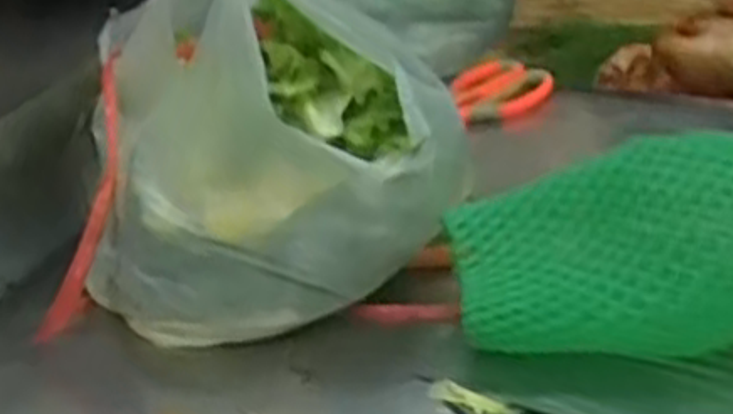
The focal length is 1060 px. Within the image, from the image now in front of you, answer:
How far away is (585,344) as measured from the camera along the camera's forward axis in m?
0.601

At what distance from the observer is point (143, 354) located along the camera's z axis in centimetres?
69.0

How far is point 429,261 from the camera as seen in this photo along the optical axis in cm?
75.1

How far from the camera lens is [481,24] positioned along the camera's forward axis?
45.24 inches

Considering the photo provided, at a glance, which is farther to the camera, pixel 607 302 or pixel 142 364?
pixel 142 364

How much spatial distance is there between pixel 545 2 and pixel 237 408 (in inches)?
36.92

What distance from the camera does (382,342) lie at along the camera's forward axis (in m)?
0.684

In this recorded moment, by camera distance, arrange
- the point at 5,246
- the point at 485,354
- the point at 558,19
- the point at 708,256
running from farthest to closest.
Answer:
the point at 558,19
the point at 5,246
the point at 485,354
the point at 708,256

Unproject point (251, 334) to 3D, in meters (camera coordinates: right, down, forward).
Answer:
(-0.073, 0.081, 0.679)

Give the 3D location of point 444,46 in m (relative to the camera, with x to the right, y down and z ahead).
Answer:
(0.082, -0.168, 1.110)

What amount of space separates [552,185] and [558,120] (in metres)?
0.314

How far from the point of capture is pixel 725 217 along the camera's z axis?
568mm

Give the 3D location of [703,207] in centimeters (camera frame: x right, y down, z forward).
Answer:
(18.3, 0.0, 56.7)

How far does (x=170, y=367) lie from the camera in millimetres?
678

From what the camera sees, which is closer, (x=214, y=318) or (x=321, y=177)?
(x=321, y=177)

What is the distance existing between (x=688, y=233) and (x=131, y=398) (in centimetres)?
34.3

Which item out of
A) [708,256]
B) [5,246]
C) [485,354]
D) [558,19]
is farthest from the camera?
[558,19]

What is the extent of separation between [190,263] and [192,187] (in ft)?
0.153

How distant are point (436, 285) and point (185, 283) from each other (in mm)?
175

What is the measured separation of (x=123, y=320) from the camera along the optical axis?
2.328ft

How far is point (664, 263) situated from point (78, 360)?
37.1cm

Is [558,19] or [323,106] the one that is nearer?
[323,106]

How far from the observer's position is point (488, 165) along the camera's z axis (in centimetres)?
102.8
